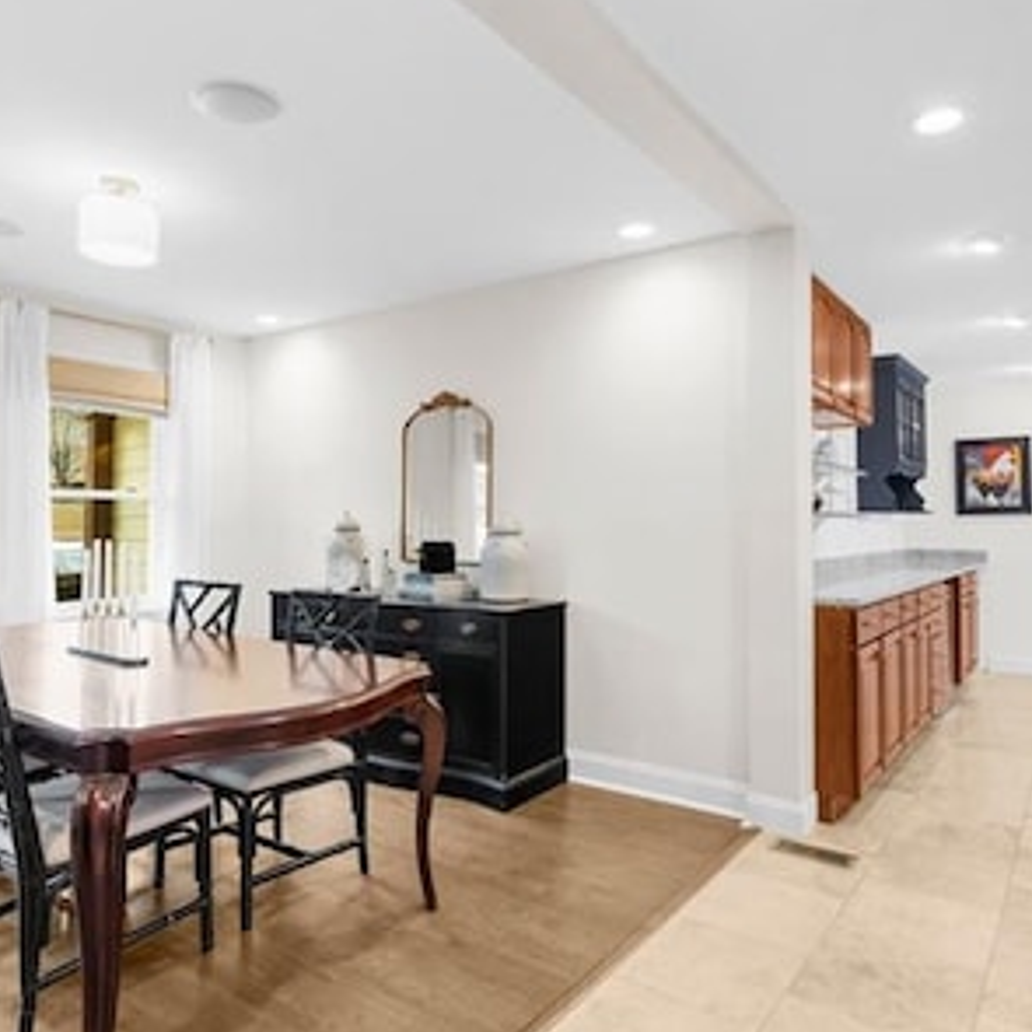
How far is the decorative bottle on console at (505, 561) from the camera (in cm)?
391.4
